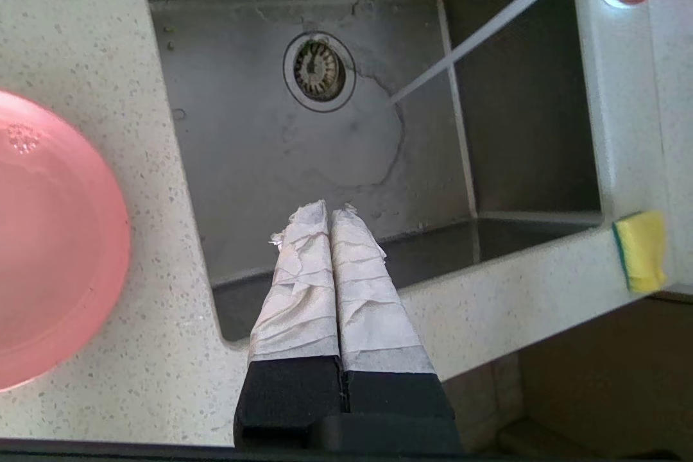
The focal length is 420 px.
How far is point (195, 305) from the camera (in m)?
0.337
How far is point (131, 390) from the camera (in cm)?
32.1
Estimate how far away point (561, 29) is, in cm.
52.4
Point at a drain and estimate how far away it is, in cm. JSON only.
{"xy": [319, 71], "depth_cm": 62.2}
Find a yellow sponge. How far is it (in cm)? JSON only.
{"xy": [639, 250], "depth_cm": 49.4}
